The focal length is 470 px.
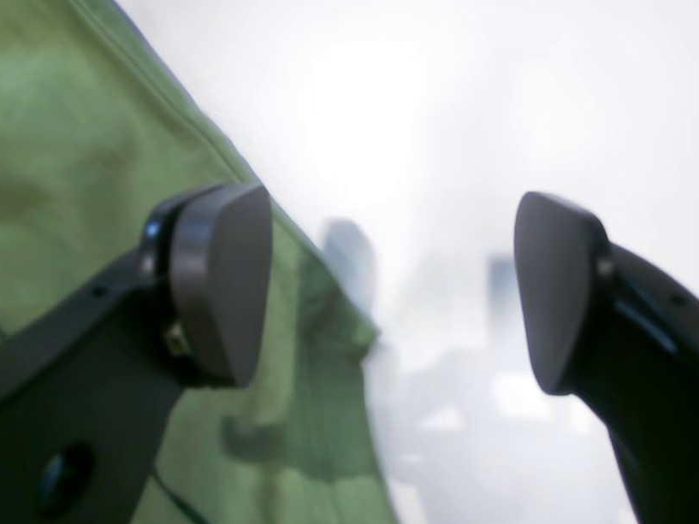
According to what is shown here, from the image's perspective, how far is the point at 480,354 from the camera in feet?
0.516

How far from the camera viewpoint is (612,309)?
0.231 feet

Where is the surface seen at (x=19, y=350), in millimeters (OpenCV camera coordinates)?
(-42, 11, 64)

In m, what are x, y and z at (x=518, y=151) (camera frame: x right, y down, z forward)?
(0.056, -0.036, 0.149)

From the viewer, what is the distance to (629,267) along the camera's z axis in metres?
0.073

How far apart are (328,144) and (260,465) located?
0.396 ft

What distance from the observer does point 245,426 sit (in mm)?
179

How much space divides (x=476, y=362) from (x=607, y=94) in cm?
9.7

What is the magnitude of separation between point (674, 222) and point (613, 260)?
3.67 inches

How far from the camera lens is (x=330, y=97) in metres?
0.160

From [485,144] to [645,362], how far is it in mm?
101

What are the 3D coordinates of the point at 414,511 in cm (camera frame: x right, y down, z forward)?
(2.4, 9.0, 16.8)

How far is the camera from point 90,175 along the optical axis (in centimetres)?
17.8

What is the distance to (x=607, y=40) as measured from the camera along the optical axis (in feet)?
0.464

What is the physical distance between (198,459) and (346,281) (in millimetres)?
90

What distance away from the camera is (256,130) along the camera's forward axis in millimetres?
166

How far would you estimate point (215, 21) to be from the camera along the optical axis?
0.542ft

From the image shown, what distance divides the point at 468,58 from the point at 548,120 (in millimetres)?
33

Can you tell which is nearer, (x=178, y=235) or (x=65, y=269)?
(x=178, y=235)

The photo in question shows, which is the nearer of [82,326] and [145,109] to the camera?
[82,326]
